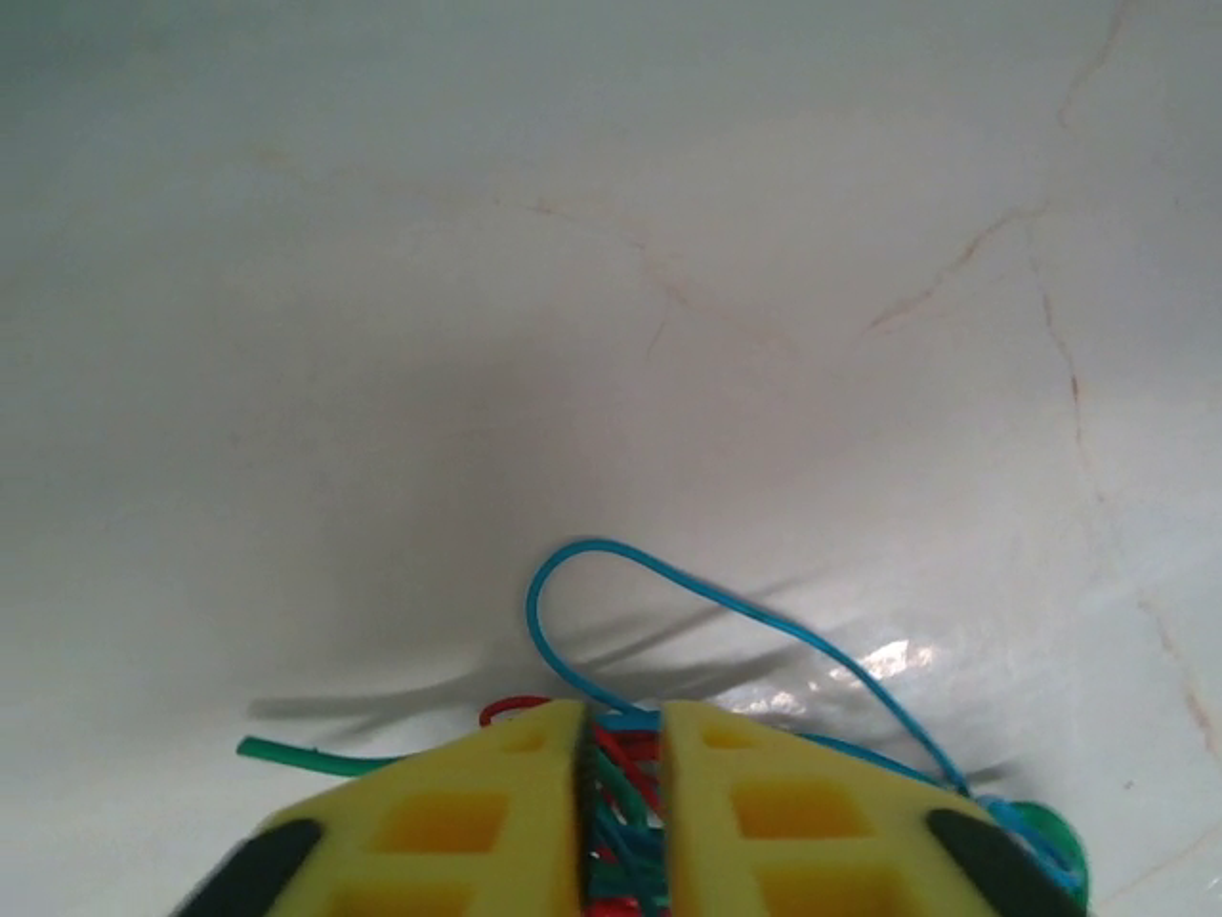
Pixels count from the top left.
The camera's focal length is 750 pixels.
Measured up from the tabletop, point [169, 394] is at 0.0 centimeters.
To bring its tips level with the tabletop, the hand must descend 3.9 centimeters.
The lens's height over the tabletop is 12.9 centimeters.
